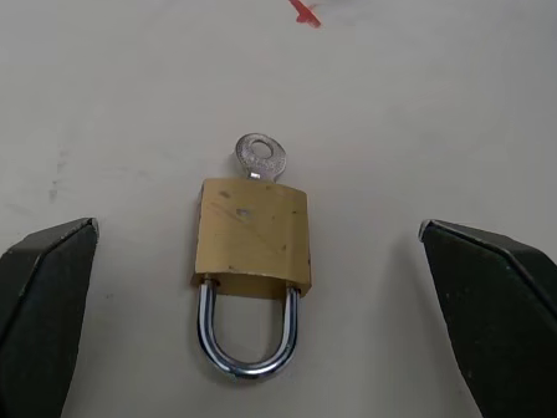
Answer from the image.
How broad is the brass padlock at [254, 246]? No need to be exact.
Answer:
2 centimeters
